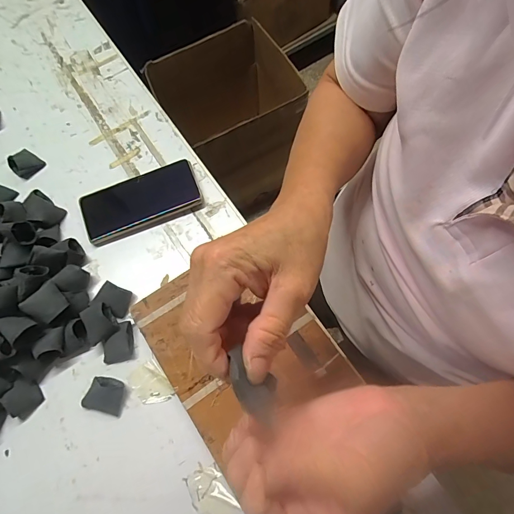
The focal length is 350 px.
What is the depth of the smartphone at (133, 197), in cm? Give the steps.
Opposite edges: (84, 225), (197, 182)
Physical size across the view ~ 16.6 cm
Size in pixels = sqrt((197 - 84)**2 + (225 - 182)**2) = 121 px
Distance from the camera = focal length * physical size / size in pixels = 350 * 16.6 / 121 = 48.0 cm
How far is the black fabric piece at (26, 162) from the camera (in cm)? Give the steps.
Opposite edges: (12, 171), (35, 155)
Physical size across the view ~ 4.2 cm
Size in pixels = sqrt((35 - 12)**2 + (171 - 155)**2) = 28 px
Distance from the camera = focal length * physical size / size in pixels = 350 * 4.2 / 28 = 52.5 cm
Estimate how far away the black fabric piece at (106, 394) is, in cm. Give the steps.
Opposite edges: (85, 394), (124, 404)
Physical size across the view ~ 4.7 cm
Size in pixels = sqrt((124 - 85)**2 + (404 - 394)**2) = 40 px
Distance from the camera = focal length * physical size / size in pixels = 350 * 4.7 / 40 = 41.1 cm
